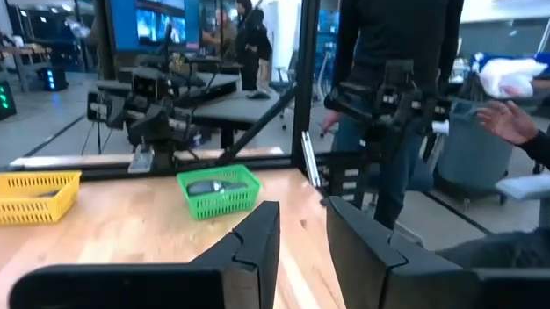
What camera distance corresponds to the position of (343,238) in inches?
3.33

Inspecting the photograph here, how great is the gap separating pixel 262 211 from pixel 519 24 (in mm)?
3401

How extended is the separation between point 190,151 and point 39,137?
3.04 metres

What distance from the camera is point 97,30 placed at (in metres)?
1.02

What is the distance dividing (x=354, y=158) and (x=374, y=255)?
2.788 ft

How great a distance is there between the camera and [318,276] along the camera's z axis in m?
0.43

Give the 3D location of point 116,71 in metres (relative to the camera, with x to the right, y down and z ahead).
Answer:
(-0.627, -0.328, 1.120)

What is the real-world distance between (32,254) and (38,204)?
3.72 inches

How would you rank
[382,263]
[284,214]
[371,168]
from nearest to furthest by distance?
1. [382,263]
2. [284,214]
3. [371,168]

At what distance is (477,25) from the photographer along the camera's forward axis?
2.69 metres

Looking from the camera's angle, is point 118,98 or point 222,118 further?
point 222,118

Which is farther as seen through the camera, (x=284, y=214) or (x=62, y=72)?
(x=62, y=72)

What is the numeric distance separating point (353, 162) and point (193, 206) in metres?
0.54

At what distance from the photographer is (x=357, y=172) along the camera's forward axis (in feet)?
2.97

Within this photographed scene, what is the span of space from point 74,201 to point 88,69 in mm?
4940

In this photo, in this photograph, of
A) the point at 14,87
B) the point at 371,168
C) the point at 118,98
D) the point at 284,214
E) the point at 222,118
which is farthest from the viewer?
the point at 14,87

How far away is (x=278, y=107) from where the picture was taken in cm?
73.8

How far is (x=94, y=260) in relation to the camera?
1.421 feet

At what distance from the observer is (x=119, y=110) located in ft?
1.67

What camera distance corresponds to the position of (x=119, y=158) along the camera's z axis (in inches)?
31.05

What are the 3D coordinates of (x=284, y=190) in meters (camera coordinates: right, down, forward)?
(0.023, 0.087, 0.694)

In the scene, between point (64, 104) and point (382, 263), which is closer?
point (382, 263)

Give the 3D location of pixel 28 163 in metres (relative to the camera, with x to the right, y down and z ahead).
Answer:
(-0.622, 0.023, 0.712)
